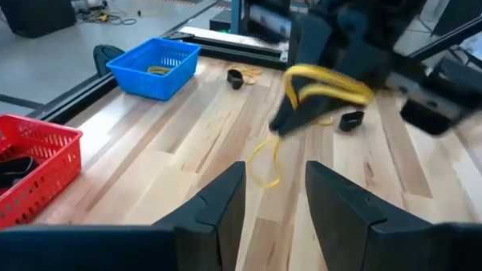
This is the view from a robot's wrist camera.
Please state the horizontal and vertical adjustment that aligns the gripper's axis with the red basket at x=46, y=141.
0.266 metres to the left and 0.066 metres down
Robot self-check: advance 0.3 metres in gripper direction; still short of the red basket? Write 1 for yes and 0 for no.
0
